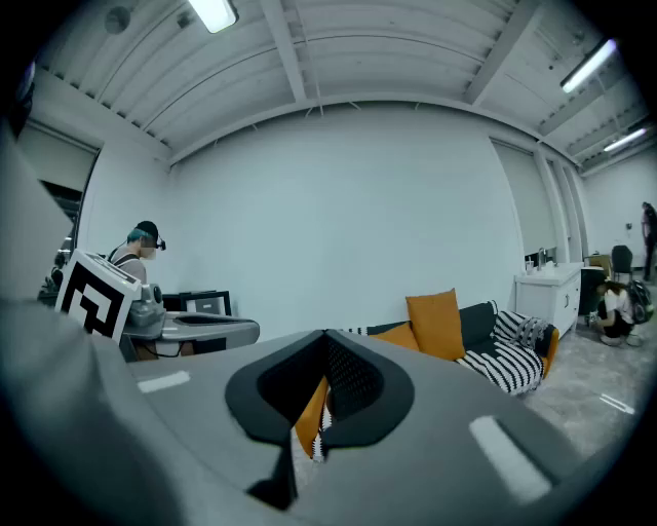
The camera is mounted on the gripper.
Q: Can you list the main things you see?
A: I see a couch with orange pillows and a black-and-white striped blanket, a white cabinet, a black-and-white patterned marker cube, some grey equipment and a few people.
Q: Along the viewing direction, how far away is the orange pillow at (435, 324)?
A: 896 mm
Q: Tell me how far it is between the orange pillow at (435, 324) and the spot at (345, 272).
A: 747 mm
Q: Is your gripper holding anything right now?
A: No, I don't see anything held in my gripper.
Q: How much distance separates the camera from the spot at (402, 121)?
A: 1166 mm
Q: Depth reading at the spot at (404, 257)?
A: 1130 mm
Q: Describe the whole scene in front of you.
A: I'm looking through a wide, round lens at a bright indoor room with plain pale walls and an exposed white ceiling with strip lights. A person in a dark cap is on the left near a black-and-white patterned cube, while a couch and a white cabinet are on the right. Farther right, one person is crouching on the floor and another is standing at the edge of the view.
